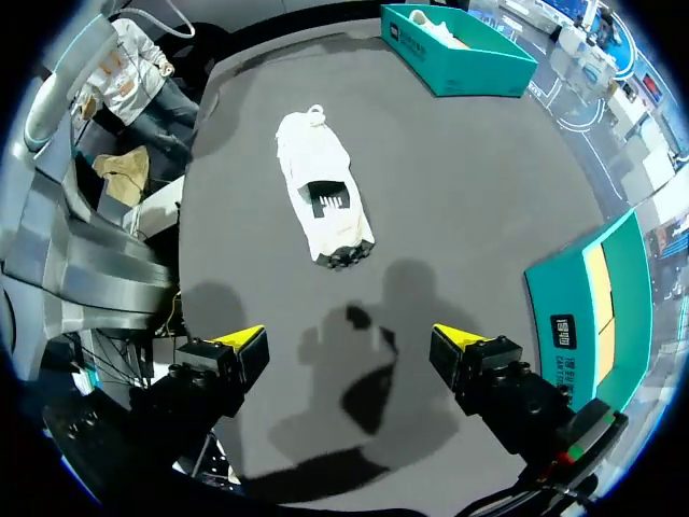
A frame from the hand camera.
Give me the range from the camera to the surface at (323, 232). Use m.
0.256 m from the camera.
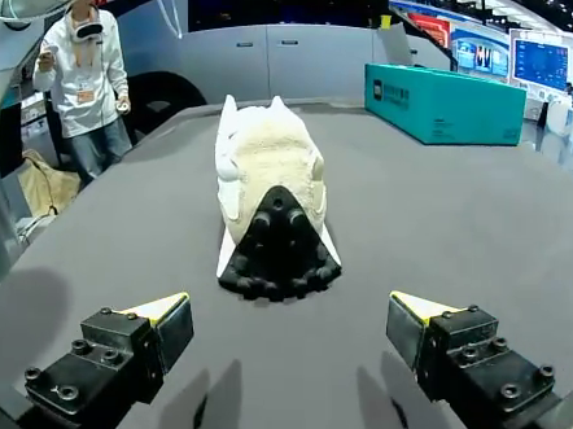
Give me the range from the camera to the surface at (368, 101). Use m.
0.726 m from the camera.
